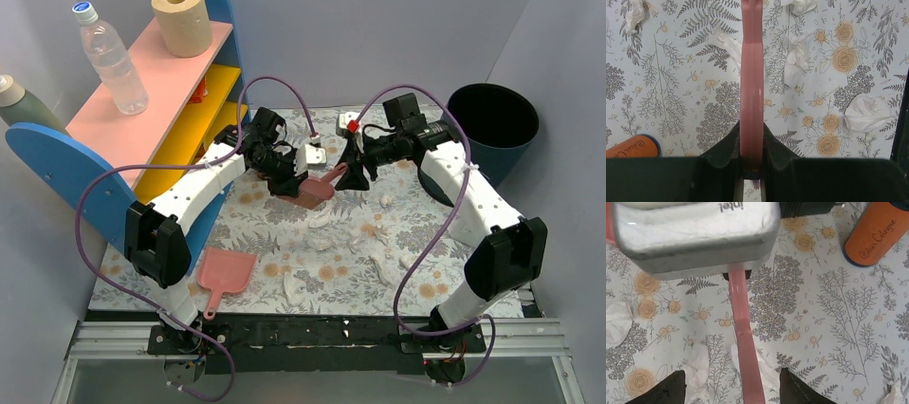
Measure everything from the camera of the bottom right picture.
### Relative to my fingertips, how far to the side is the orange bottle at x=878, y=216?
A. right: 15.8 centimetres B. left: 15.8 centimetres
A.

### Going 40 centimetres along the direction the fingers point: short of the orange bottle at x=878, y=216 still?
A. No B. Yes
A.

